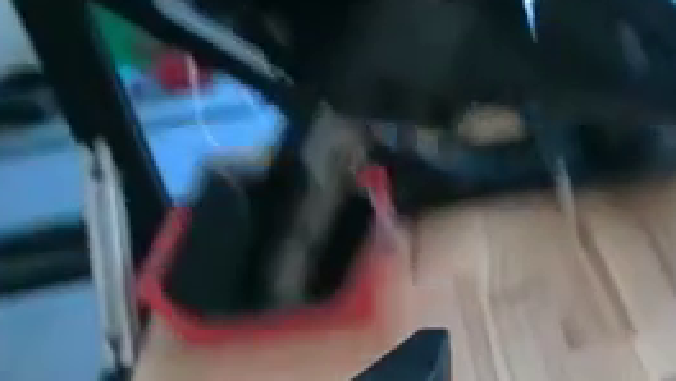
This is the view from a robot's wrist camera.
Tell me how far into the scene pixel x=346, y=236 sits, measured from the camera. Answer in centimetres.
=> 20.9 centimetres
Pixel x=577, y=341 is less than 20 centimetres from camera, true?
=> No
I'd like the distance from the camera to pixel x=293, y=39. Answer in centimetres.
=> 18.4 centimetres
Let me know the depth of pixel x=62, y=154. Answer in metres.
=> 3.227 metres
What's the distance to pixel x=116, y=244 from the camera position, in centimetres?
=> 61.0 centimetres
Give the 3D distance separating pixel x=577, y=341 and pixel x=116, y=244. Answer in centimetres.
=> 32.2 centimetres
